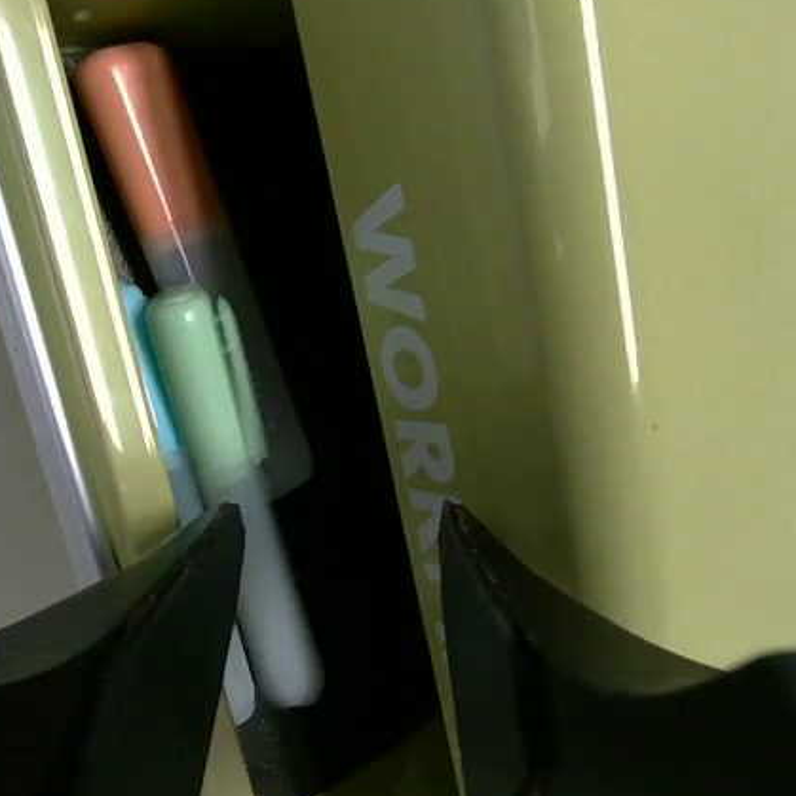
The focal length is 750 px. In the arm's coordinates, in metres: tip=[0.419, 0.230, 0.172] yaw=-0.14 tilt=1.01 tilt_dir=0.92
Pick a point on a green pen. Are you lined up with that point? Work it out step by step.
Green pen: pixel (194, 333)
Where the gripper would land if lowered vertically: (239, 498)
Offset right in the picture ≈ -0.014 m
Offset up in the picture ≈ 0.038 m
Picture right, in the arm's axes = (cos(yaw), sin(yaw)) = (cos(-0.14), sin(-0.14)) = (0.990, -0.140)
Picture up, in the arm's axes = (-sin(yaw), cos(yaw)) = (0.140, 0.990)
Move = offset right · picture right + offset up · picture up = -0.014 · (0.990, -0.140) + 0.038 · (0.140, 0.990) = (-0.009, 0.040) m
Goal = tip + move = (0.419, 0.230) + (-0.009, 0.040) = (0.410, 0.270) m
Length of the move = √((-0.009)² + 0.040²) = 0.041 m
Lined up (within 0.02 m)? 0.041 ≥ 0.02, so no
